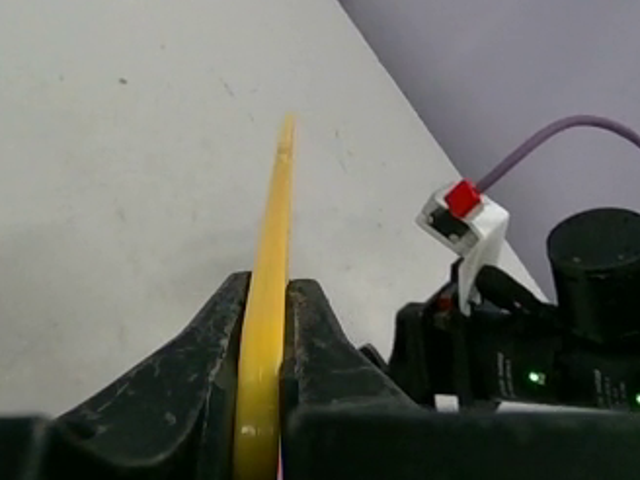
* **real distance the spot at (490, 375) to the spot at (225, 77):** 0.39 m
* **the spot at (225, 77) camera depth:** 0.71 m
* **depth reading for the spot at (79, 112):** 0.57 m
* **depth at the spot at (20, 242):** 0.48 m
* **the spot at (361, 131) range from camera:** 0.81 m
